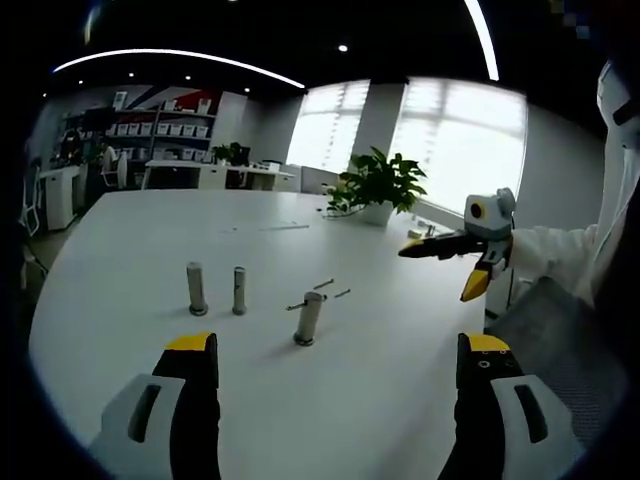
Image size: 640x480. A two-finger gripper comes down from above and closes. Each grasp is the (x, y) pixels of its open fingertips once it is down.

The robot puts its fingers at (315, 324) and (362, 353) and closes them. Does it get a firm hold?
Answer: No

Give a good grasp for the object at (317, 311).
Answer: [[287, 305], [328, 334]]

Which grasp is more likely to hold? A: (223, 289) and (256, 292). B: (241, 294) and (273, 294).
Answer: A

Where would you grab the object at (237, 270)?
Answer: [[226, 288], [253, 292]]

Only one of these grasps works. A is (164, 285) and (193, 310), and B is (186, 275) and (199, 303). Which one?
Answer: B

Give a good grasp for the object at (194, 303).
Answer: [[180, 289], [211, 287]]

